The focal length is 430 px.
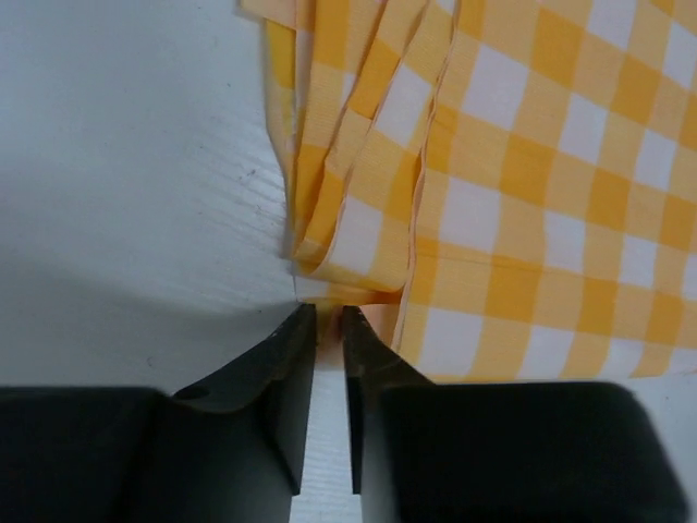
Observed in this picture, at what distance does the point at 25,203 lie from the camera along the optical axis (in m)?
0.116

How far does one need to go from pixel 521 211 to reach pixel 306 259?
3.67 inches

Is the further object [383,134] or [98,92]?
[383,134]

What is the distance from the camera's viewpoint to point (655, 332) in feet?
0.721

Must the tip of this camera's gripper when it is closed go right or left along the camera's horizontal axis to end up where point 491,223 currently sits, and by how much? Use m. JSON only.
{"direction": "right", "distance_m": 0.061}

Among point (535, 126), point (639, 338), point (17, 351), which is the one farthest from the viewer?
point (639, 338)

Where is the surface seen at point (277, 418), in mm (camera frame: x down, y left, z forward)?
(25, 12, 69)

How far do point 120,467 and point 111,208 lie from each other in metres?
0.113

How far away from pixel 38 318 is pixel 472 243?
5.63 inches

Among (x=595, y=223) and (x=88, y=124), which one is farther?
(x=595, y=223)

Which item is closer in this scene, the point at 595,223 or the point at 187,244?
the point at 187,244

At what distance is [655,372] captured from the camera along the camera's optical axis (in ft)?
0.734

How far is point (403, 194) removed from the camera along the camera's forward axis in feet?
0.483

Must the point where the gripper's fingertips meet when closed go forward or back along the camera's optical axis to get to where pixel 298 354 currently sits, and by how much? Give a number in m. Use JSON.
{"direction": "back", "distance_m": 0.050}

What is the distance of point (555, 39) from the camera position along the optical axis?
0.173 m

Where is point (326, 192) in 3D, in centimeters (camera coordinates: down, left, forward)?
(-2.4, 0.8, 13.4)

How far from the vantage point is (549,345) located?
0.611ft

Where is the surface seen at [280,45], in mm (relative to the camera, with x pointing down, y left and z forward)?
(-70, 22, 133)

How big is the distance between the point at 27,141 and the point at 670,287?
0.283m

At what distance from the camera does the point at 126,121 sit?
12.3 centimetres

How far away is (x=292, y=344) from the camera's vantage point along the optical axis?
0.104 metres

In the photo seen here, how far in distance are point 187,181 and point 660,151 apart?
21.9 centimetres

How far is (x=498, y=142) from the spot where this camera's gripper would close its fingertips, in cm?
9.4

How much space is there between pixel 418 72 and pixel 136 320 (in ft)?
0.411

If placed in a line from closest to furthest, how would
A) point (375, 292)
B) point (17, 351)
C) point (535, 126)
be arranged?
point (17, 351)
point (375, 292)
point (535, 126)

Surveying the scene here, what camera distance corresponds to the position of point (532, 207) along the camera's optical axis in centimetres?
17.7

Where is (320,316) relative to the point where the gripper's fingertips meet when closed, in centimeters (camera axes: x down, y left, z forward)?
(0.1, 0.5, 0.4)
